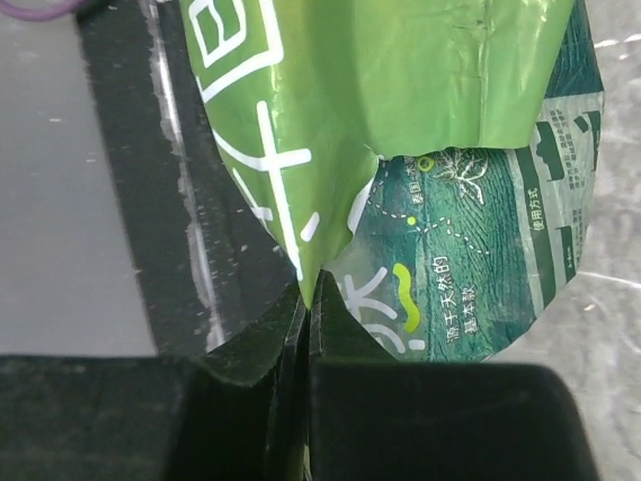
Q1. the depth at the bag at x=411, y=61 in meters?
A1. 0.125 metres

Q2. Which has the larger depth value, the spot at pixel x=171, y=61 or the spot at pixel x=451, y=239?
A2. the spot at pixel x=171, y=61

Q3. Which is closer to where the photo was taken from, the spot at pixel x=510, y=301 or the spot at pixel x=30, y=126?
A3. the spot at pixel x=510, y=301

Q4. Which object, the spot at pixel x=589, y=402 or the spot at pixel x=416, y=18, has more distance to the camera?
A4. the spot at pixel x=589, y=402

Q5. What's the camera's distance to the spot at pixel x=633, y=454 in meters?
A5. 0.269 metres

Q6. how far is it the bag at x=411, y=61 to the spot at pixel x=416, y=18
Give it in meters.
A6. 0.012 metres

